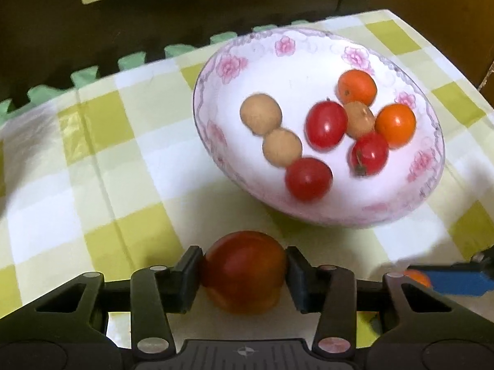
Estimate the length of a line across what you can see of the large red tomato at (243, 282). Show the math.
Physical size ≈ 3.7 cm
Edges: (243, 230), (243, 314)
Size in pixels = 314 - 230 = 84 px
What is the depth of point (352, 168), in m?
0.206
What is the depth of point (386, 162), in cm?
19.5
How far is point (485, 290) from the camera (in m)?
0.116
